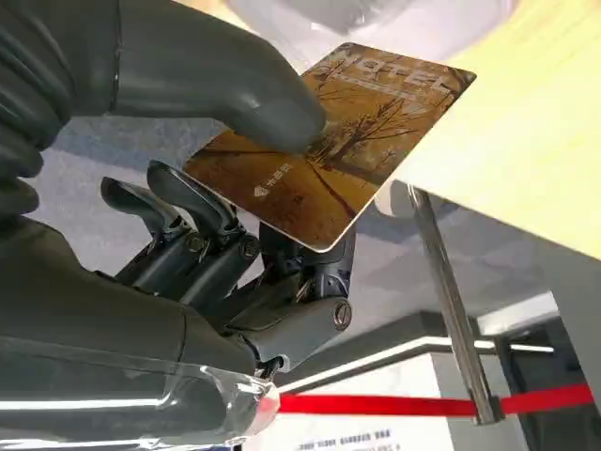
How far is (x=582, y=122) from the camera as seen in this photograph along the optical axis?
26.4cm

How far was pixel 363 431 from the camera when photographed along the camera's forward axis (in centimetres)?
332.5

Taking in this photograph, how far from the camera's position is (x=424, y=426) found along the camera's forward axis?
114.06 inches

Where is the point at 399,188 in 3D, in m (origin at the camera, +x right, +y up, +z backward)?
(0.408, 0.152, -1.658)

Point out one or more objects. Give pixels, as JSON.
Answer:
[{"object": "orange-brown card", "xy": [329, 141]}]

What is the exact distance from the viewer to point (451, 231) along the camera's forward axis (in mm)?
2041

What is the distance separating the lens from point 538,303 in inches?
124.33

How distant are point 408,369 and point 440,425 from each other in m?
0.445

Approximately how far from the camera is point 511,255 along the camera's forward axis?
7.832 ft

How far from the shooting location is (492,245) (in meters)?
2.251

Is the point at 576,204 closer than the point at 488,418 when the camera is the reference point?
Yes

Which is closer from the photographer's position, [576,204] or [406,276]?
[576,204]

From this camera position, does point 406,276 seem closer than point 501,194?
No

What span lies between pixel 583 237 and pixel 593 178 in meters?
0.127

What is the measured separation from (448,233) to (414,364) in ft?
4.757

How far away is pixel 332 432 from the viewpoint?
11.756 feet

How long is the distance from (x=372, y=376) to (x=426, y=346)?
0.565m

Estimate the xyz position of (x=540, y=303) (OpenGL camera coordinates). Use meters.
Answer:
(1.907, -0.623, -3.142)
